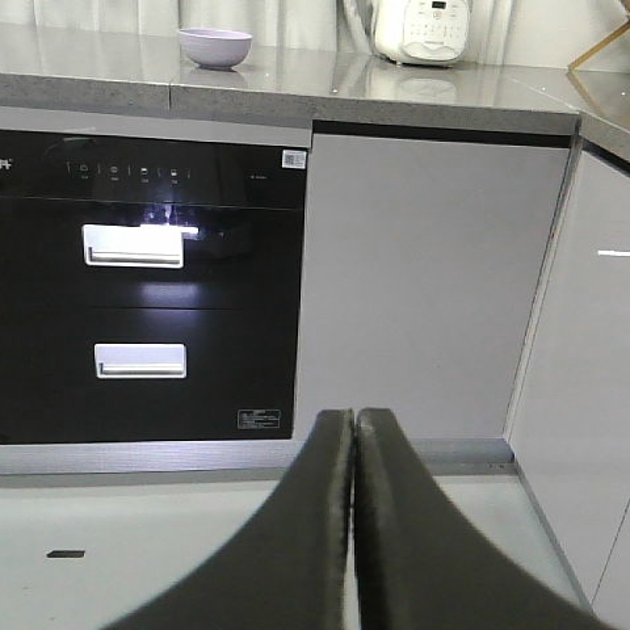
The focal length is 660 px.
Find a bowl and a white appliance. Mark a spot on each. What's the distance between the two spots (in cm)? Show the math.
Bowl: pixel (214, 49), depth ≈ 115.3 cm
White appliance: pixel (415, 32), depth ≈ 144.4 cm
Difference in the image plane ≈ 40.3 cm
Depth difference = 144.4 − 115.3 = 29.1 cm
Distance = √(difference in the image plane² + depth difference²) = √(40.3² + 29.1²) = 49.7 cm
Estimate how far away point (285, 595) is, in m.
0.06
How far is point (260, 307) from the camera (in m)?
1.25
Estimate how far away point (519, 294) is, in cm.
129.4
